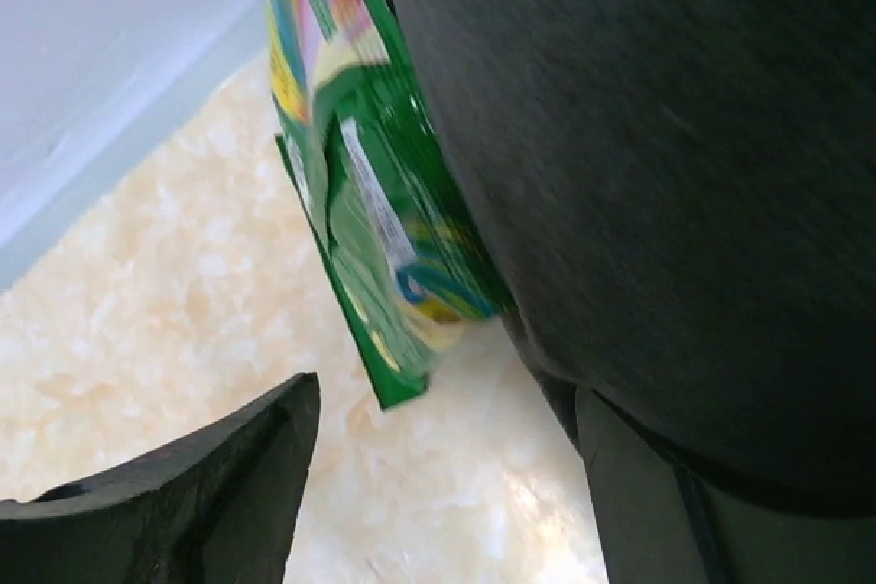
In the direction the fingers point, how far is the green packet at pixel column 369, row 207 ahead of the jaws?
2.6 centimetres.
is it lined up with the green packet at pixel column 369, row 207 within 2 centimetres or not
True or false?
False.
